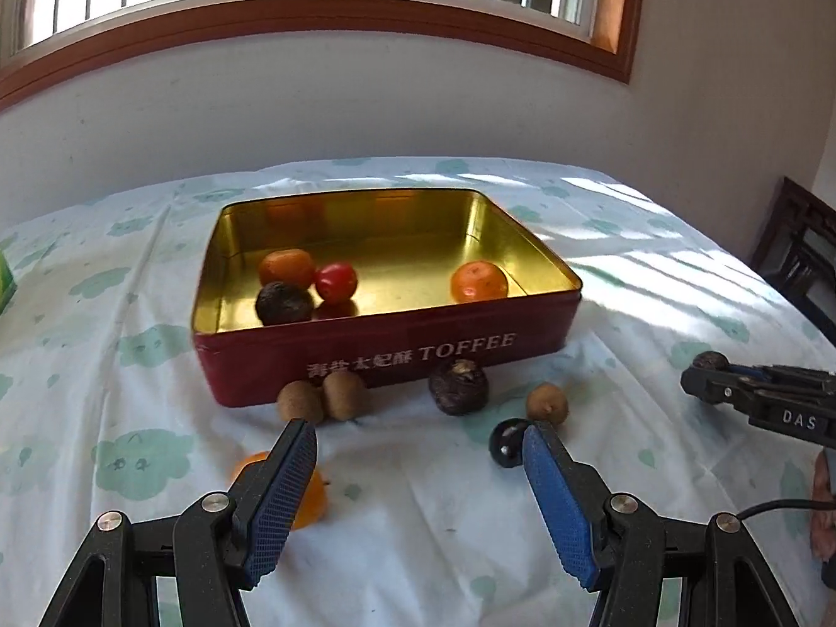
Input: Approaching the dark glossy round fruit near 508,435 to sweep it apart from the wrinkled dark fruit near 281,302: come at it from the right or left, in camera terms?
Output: left
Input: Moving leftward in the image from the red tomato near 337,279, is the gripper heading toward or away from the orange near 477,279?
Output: away from
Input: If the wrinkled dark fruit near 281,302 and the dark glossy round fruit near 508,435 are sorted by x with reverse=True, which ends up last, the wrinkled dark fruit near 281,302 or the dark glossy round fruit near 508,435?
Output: the wrinkled dark fruit
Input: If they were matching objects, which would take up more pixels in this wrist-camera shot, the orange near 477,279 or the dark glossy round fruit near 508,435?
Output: the dark glossy round fruit
